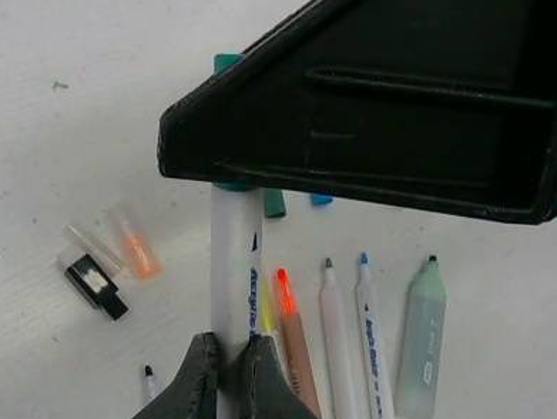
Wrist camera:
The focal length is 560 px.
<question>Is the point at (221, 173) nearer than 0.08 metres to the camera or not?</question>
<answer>No.</answer>
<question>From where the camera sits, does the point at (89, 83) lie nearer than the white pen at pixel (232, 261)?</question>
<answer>No.</answer>
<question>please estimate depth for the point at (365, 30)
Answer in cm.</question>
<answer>Approx. 11.3 centimetres.</answer>
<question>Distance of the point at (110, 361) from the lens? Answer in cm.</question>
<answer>Approx. 25.9 centimetres.</answer>
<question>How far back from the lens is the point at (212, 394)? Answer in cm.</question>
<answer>Approx. 10.2 centimetres.</answer>
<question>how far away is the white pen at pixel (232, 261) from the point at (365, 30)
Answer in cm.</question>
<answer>Approx. 6.0 centimetres.</answer>
